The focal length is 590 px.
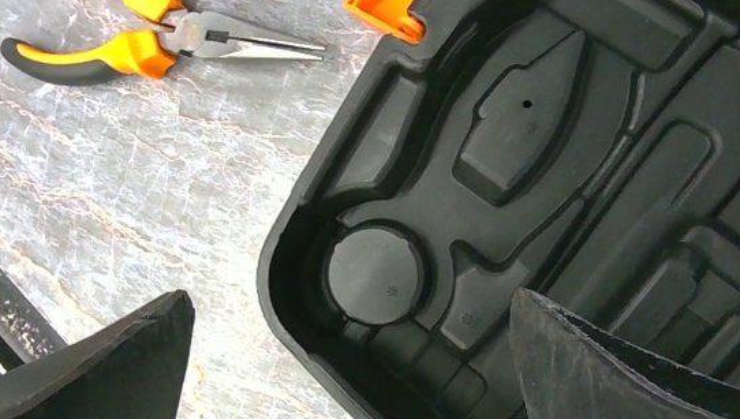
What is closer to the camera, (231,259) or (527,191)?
(527,191)

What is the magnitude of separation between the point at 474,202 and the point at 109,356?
13.6 cm

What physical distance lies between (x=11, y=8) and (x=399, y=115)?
21.8cm

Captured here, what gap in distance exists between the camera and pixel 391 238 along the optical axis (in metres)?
0.203

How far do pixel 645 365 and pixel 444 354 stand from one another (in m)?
0.117

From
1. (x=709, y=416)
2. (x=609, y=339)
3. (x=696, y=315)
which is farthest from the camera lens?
(x=696, y=315)

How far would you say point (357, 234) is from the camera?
0.207 metres

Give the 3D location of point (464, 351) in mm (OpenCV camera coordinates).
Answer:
(32, 48, 196)

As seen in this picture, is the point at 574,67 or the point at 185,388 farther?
the point at 185,388

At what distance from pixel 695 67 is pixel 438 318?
0.114m

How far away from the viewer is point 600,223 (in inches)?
7.59

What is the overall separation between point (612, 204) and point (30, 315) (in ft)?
0.865

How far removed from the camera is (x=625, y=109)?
19.2cm

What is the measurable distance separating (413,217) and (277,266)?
0.050 m

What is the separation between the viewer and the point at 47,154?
0.911ft

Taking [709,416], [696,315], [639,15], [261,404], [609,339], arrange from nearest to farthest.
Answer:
[709,416] < [609,339] < [696,315] < [639,15] < [261,404]

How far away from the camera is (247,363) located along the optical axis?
240 mm

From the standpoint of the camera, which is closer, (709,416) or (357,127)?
(709,416)

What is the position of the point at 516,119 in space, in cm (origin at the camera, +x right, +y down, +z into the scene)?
(4.7, -2.9, 19.2)

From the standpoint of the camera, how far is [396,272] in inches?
7.98

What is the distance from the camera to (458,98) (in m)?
0.206

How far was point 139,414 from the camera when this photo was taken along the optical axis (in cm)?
11.0

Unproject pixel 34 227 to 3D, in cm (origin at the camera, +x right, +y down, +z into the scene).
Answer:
(-16.1, 0.9, 27.8)
